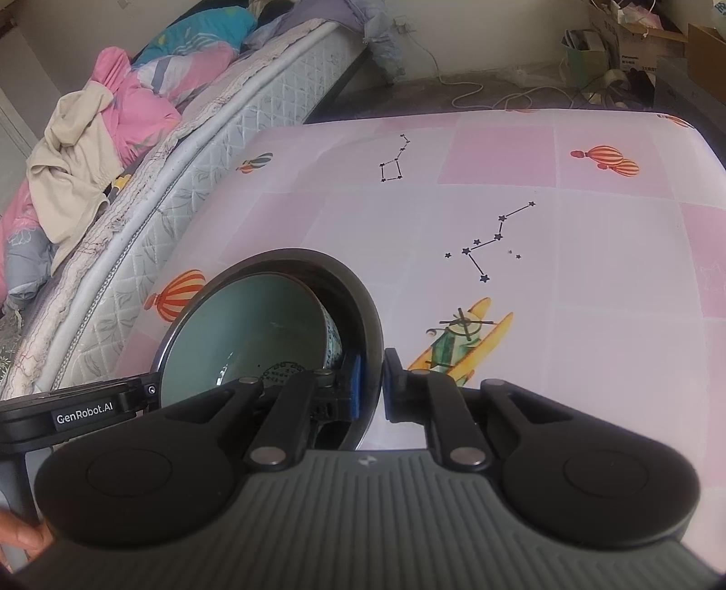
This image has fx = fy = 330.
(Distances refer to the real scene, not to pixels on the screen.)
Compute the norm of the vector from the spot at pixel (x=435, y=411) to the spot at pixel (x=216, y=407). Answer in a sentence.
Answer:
I get 5.4 cm.
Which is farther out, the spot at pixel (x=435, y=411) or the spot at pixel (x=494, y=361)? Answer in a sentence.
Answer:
That's the spot at pixel (x=494, y=361).
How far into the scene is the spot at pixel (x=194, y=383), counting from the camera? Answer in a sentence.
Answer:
Its depth is about 17.5 cm.
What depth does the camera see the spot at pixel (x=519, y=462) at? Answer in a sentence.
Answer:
It's 5.1 cm away.
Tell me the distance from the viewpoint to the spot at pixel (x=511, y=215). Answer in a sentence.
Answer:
That's 22.7 cm.
